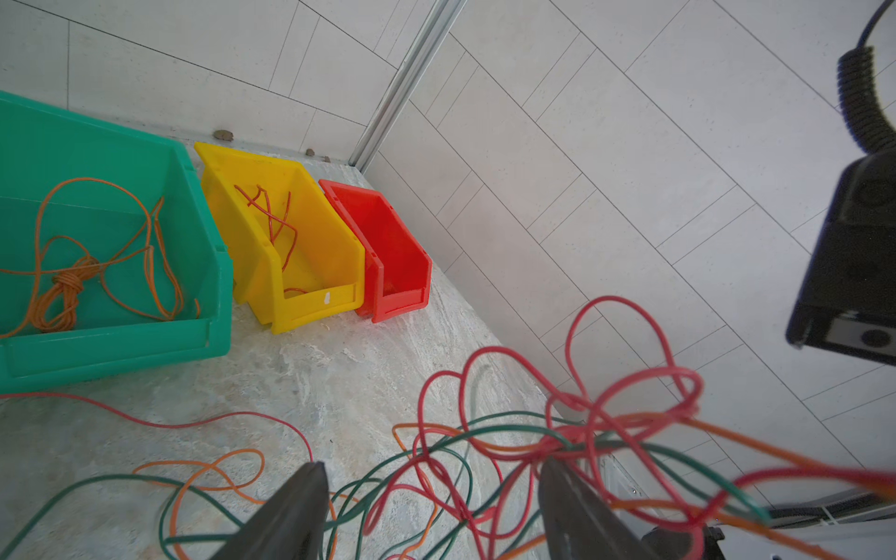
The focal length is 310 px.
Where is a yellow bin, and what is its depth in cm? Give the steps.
Position in the image: (238, 168)
Opposite edges: (264, 156), (313, 320)
Span in pixels = √((313 − 264)² + (320 − 156)²) = 171 px
Actual span ≈ 17.8 cm
Depth = focal length × actual span / span in pixels = 310 × 17.8 / 171 = 32.3 cm
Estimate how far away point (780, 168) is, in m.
0.44
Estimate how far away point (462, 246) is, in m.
0.66
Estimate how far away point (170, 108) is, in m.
0.40
